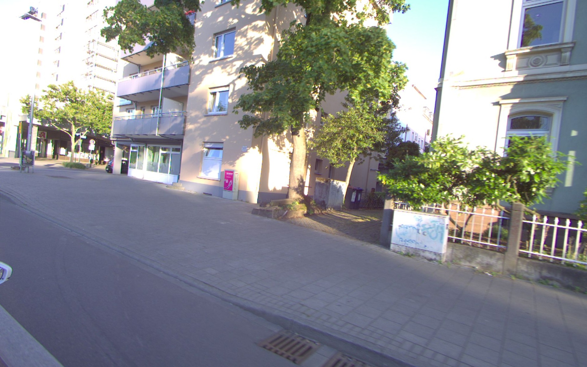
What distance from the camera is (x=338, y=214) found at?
39.0 ft

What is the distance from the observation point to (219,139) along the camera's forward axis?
49.9ft

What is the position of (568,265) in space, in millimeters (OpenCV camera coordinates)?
(5156, 1344, 5681)

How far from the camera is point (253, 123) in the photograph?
11097mm

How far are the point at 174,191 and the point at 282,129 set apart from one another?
8424 mm

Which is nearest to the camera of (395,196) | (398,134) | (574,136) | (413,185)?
(413,185)

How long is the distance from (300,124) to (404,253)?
230 inches

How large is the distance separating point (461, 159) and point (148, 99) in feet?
73.1

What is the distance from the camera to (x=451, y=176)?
7.03 meters

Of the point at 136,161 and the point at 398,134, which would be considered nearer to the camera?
the point at 398,134

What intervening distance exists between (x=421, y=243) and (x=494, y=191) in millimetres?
1759

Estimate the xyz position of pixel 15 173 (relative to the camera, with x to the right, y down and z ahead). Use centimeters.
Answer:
(-1509, -96, 1628)

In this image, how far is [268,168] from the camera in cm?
1478

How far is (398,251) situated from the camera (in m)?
6.93

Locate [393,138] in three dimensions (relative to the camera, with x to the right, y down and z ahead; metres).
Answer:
(4.32, -2.24, 13.15)

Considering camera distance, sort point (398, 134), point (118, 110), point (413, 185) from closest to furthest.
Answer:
point (413, 185)
point (398, 134)
point (118, 110)

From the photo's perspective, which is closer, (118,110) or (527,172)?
(527,172)

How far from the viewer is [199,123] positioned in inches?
639

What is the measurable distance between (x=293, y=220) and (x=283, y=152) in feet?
20.8

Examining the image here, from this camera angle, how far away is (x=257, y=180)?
1424 cm

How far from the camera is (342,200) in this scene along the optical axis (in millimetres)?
13296

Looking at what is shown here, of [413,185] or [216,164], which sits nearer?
[413,185]

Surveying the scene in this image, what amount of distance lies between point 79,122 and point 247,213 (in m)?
36.0
